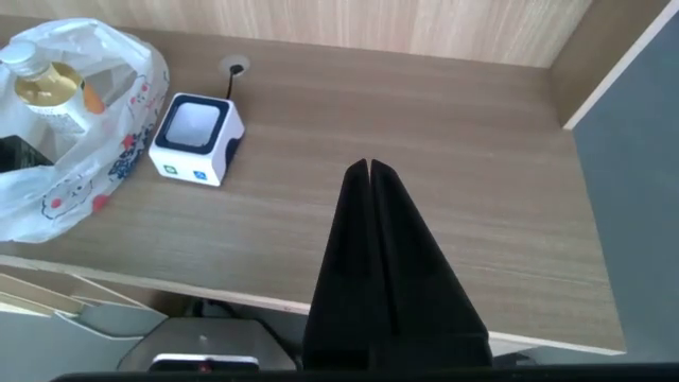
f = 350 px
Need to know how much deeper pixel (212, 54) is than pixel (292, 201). I'd say 16.3 centimetres.
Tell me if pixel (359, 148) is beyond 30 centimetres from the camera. yes
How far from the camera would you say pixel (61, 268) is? Pixel (61, 268) sits about 44.9 centimetres away.
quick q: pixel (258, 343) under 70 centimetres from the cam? no
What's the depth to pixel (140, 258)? Approximately 44.0 centimetres.
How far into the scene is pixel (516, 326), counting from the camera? 39.9 centimetres or so.
